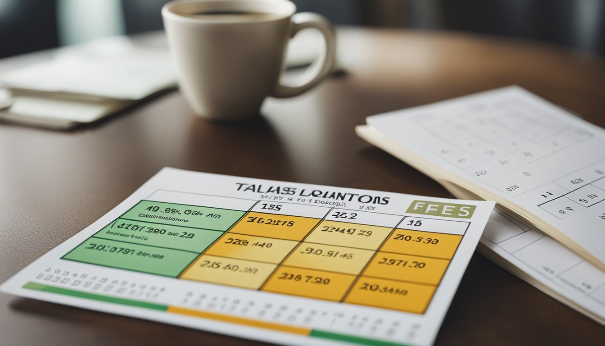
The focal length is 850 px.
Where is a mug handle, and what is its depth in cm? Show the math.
Position in the image: (318, 61)
Endpoints: (299, 94), (322, 15)
Size in pixels = √((322 - 299)² + (94 - 15)²) = 82 px
Actual size ≈ 5.3 cm
Distance = focal length × actual size / size in pixels = 850 × 5.3 / 82 = 54.9 cm
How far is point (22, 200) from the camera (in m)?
0.427
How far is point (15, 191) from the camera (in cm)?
43.8
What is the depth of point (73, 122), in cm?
52.6
